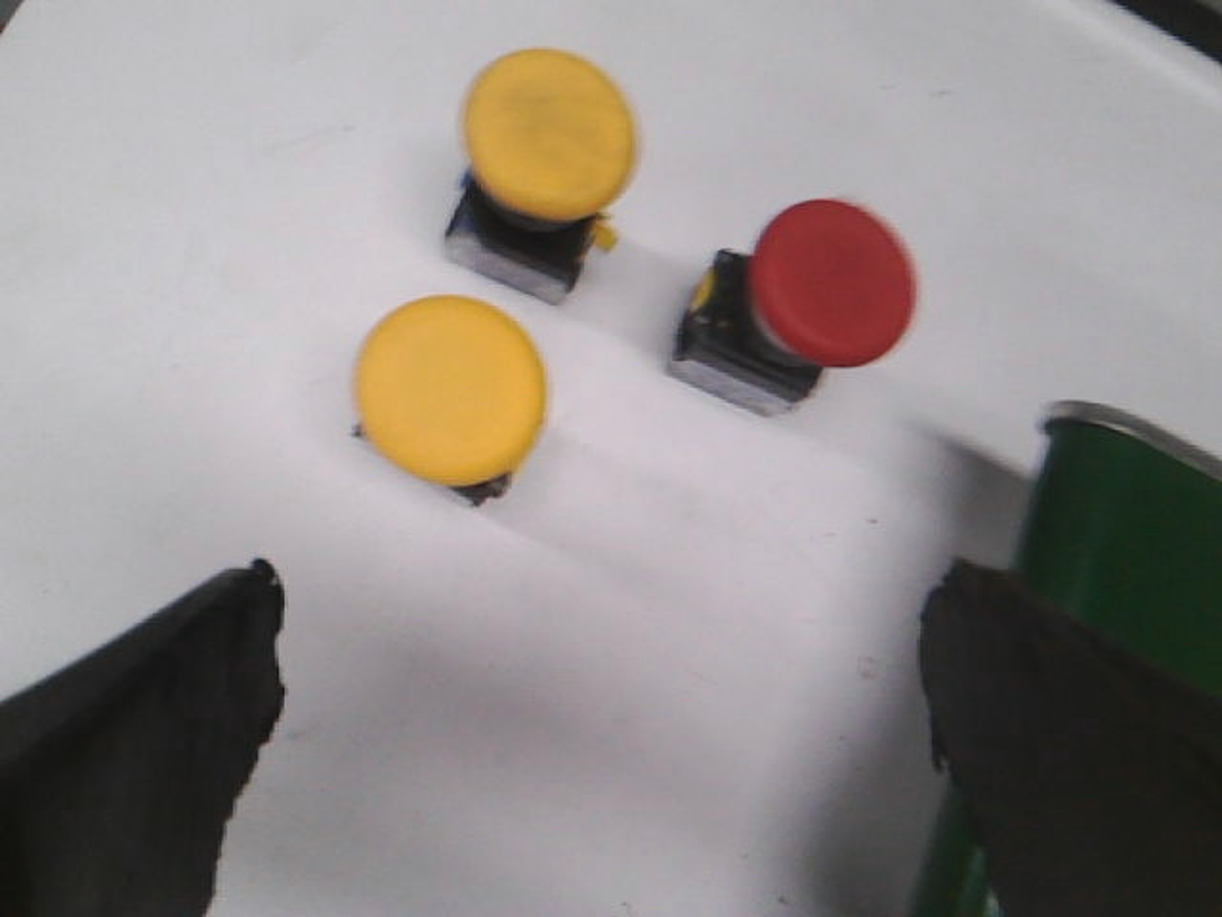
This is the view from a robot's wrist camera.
Could you tell me the width of the red button at 829,272? Round it. Tell me briefly. -> Just about 4 centimeters.
Is the yellow button at 451,381 more than 7 centimeters wide, edge to edge? -> No.
How far apart, point to point, are the yellow button at 451,381 and the red button at 829,272? Round it. Tell me briefly. -> 8 centimeters
